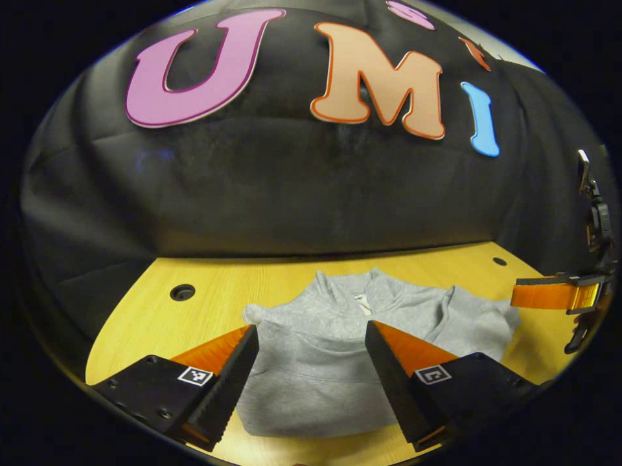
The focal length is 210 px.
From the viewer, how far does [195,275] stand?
0.363 metres

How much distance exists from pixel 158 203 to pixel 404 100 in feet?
1.809

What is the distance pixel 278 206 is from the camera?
37.5 centimetres

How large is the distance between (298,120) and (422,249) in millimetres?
466

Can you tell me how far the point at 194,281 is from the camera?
0.347 metres

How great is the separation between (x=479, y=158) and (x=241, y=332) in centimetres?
67.9

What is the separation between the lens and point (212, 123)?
0.276 m

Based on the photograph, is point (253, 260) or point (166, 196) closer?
point (166, 196)

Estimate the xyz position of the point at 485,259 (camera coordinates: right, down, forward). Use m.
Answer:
(0.515, 0.086, 0.446)

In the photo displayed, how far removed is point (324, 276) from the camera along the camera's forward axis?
37.6cm

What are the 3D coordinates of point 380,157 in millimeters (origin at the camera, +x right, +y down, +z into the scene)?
(135, -168, 364)

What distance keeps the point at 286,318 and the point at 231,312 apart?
89 mm

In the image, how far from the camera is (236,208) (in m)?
0.362

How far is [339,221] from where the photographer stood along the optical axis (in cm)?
41.0

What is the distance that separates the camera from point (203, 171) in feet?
1.031

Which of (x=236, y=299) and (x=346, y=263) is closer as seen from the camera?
(x=236, y=299)

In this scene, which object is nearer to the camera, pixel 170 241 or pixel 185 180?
pixel 185 180

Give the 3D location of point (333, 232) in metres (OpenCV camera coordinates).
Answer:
(0.045, -0.002, 0.420)

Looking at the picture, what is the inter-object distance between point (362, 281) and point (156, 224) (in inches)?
17.26

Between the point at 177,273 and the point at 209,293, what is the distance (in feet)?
0.359

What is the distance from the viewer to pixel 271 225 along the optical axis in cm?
39.3
